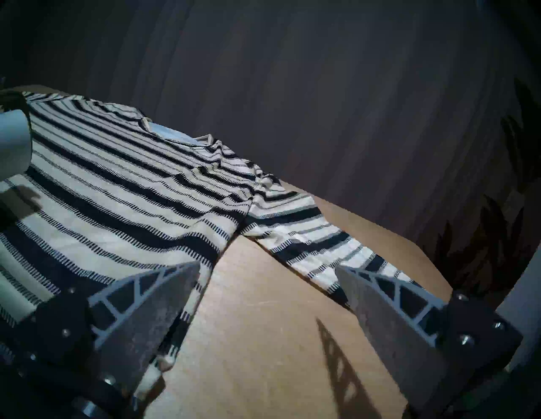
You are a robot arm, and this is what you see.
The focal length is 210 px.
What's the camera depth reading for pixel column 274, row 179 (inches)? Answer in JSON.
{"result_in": 14}
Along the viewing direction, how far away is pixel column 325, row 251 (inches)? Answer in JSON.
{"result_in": 9}
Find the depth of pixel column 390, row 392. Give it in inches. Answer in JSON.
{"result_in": 4}
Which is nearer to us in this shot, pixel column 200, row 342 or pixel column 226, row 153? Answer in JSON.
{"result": "pixel column 200, row 342"}
